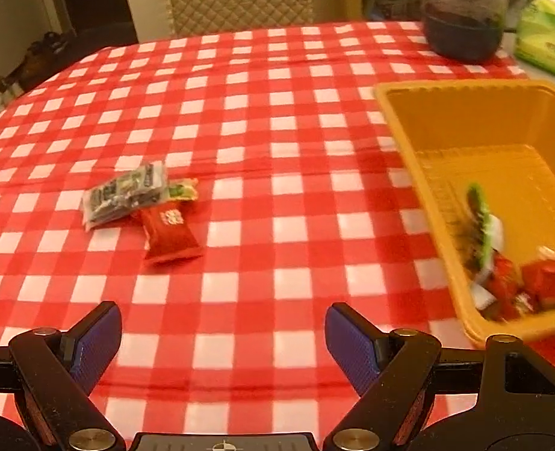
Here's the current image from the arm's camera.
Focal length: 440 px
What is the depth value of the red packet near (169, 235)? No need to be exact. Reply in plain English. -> I'd say 14 in.
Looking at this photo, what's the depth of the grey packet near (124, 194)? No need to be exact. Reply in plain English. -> 15 in, roughly.
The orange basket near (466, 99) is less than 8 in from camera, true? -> nope
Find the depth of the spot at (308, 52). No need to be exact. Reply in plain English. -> 25 in or so.
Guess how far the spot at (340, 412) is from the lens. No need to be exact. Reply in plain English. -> Depth: 10 in.
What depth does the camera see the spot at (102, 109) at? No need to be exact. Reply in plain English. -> The camera is 22 in from the spot at (102, 109).
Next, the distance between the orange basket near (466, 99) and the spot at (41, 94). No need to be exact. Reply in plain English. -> Straight line: 23 in.
